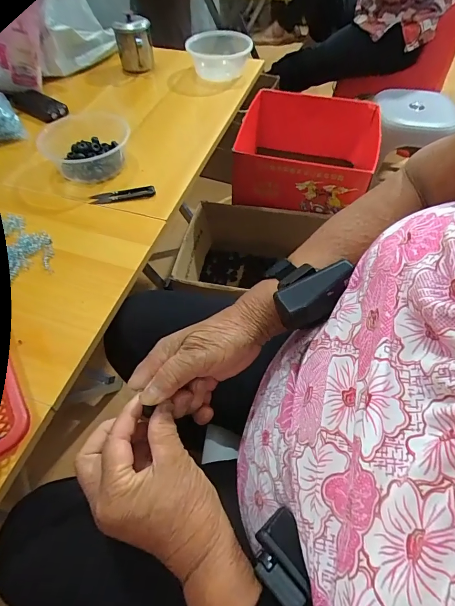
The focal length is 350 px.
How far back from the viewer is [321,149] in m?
1.12

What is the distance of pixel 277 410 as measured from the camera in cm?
28.4

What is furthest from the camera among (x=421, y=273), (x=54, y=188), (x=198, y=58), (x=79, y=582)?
(x=198, y=58)

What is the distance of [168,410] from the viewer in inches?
11.36

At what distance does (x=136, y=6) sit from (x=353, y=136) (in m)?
0.95

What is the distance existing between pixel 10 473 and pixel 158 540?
18.7cm

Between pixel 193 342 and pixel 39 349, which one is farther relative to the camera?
pixel 39 349

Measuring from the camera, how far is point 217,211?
3.221 feet

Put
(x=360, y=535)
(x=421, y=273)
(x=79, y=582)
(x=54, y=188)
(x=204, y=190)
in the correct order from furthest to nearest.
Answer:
(x=204, y=190) > (x=54, y=188) > (x=79, y=582) > (x=421, y=273) > (x=360, y=535)

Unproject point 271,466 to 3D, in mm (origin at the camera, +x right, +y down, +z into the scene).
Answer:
(34, 127, 269)

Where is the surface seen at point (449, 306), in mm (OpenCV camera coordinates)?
(100, 2, 157)

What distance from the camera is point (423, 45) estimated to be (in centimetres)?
117.6

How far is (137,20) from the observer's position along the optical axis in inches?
28.18

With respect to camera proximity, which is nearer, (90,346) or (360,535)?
(360,535)

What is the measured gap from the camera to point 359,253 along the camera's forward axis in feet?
0.98

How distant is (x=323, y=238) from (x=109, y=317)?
0.888 feet

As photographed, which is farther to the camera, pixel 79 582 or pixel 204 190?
pixel 204 190

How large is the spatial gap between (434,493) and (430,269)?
102 mm

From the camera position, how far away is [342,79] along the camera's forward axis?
4.363 feet

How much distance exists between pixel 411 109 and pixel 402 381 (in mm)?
1249

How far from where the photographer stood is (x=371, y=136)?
1079 mm

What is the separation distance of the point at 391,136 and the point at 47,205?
1.03 m

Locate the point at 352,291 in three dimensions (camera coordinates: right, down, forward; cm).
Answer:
(8.8, -0.8, 24.5)
